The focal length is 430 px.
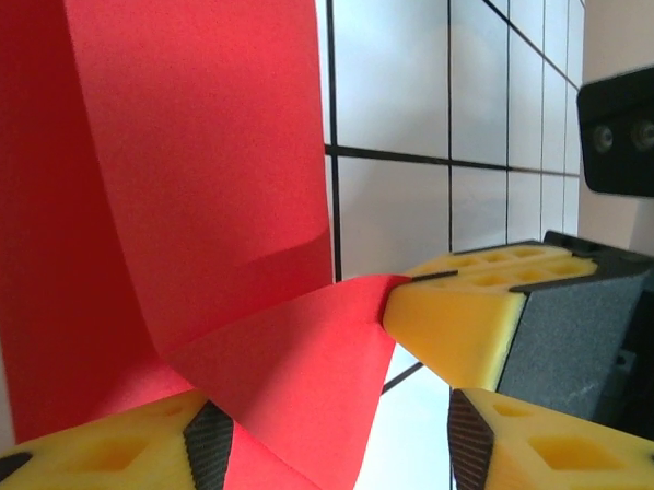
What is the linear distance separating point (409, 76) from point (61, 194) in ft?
0.507

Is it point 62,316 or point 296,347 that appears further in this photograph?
point 296,347

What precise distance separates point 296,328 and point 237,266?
2.6cm

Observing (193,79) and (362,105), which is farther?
(362,105)

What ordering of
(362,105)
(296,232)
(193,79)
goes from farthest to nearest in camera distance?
1. (362,105)
2. (296,232)
3. (193,79)

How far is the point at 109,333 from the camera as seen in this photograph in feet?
0.315

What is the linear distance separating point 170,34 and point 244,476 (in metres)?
0.119

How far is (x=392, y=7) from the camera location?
181 millimetres

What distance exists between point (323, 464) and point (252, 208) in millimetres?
80

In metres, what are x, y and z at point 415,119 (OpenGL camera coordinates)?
(0.041, 0.058, -0.200)

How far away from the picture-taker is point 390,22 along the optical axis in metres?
0.181

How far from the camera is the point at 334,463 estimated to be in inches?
5.28

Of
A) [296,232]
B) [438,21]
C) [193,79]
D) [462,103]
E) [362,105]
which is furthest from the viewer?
[462,103]

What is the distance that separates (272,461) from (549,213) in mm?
384

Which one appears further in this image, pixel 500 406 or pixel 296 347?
pixel 296 347

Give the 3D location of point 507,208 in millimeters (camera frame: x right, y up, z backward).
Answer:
(132, 27, -313)

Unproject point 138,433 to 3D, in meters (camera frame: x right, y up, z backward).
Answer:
(-0.031, -0.031, -0.071)

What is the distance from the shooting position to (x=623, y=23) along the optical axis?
544mm

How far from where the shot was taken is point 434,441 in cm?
23.3

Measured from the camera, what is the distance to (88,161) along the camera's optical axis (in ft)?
0.300

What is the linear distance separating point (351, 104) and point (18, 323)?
0.409 feet

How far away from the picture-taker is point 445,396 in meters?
0.241

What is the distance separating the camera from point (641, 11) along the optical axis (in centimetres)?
53.5
